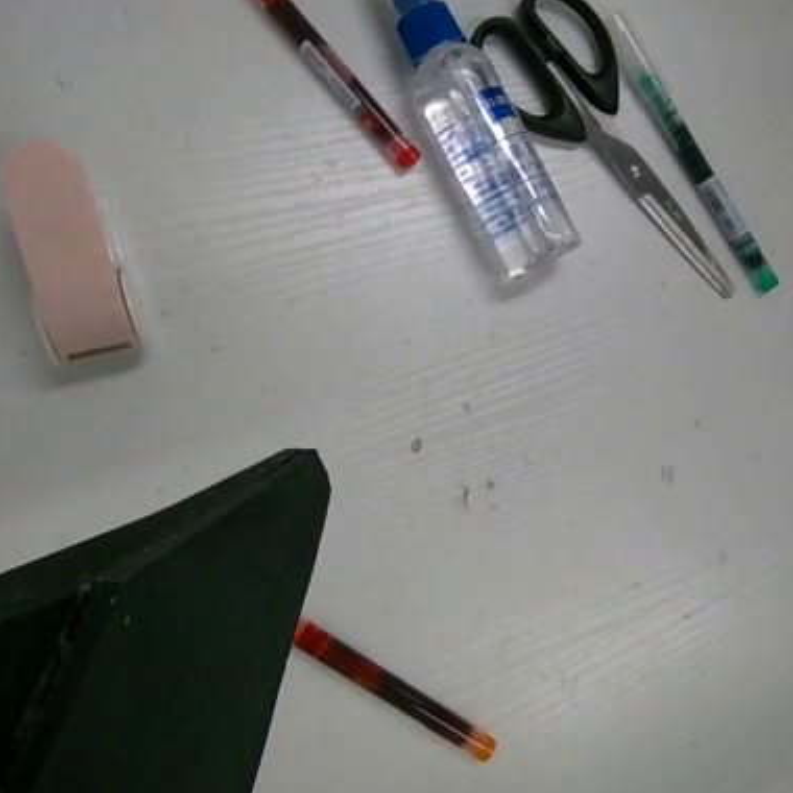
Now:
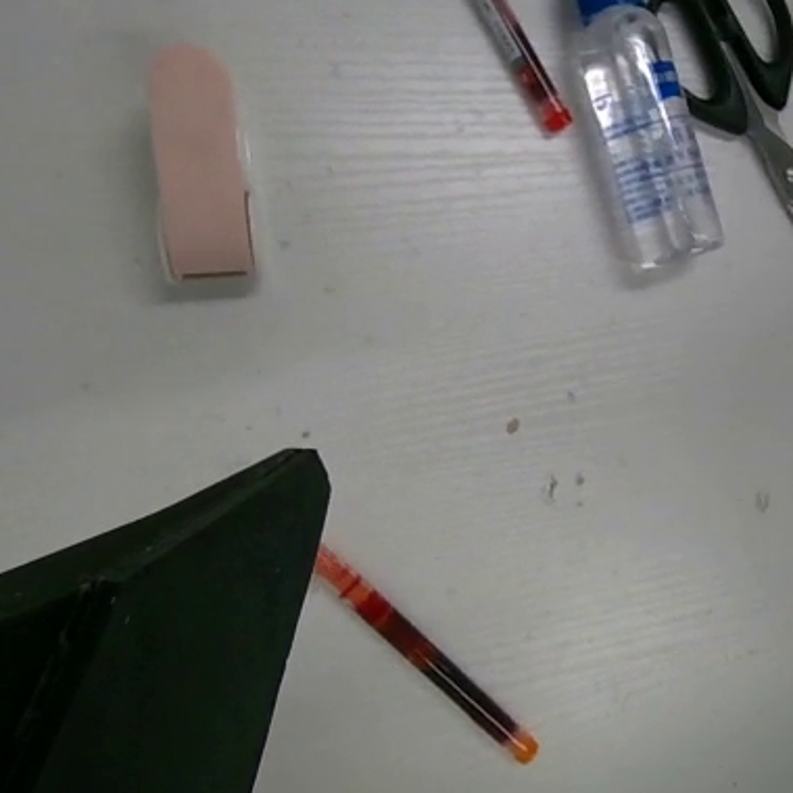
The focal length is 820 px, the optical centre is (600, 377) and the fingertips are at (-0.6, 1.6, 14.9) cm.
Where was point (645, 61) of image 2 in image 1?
[477, 90]
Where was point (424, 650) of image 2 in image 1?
[369, 670]
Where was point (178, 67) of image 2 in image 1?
[28, 163]
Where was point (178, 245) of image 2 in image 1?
[58, 328]
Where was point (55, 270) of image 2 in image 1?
out of view
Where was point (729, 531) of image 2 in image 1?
[642, 507]
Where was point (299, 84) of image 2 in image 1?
[155, 163]
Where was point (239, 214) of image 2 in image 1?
[114, 290]
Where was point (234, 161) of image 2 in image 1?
[100, 242]
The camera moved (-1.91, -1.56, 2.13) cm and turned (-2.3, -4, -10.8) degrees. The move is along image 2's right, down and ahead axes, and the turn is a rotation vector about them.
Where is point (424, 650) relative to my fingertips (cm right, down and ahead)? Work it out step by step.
Same point in image 1: (369, 670)
Lens distortion: small
With the camera's turn undone = (369, 670) rotated by (2.3, 4, 10.8) degrees = (386, 587)
Shift in y = 587 - 650 = -63 px
Pixels from centre = 587 - 377 = 210 px
Depth = (focal length * move down - pixels from centre * move ahead) / shift = (820 * (-1.56) - 210 * 2.13) / (-63) = (-1279.2 - 447.3) / (-63) = -1726.5 / (-63) = 27.4 cm
Right of the camera = (x - centre x) * depth / focal length = (424 - 600) * 27.4 / 820 = -5.9 cm
Down from the camera = (y - centre y) * depth / focal length = (650 - 377) * 27.4 / 820 = 9.1 cm
Offset = (right, down, depth) - fingertips = (-5.9, 9.1, 27.4) - (-0.6, 1.6, 14.9) = (-5.3, 7.5, 12.5) cm
Is that point where the fingertips would close? no
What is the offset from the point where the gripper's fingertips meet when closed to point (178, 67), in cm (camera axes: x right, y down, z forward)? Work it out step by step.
Same point in image 1: (28, 163)
Lens distortion: too large to triangulate
Estimated depth ~ 22.2 cm
Right of the camera ~ -11.6 cm
Down from the camera ~ -8.5 cm
Offset = (right, down, depth) - fingertips = (-11.6, -8.5, 22.2) - (-0.6, 1.6, 14.9) = (-11.0, -10.1, 7.3) cm
Is that point where the fingertips would close? no
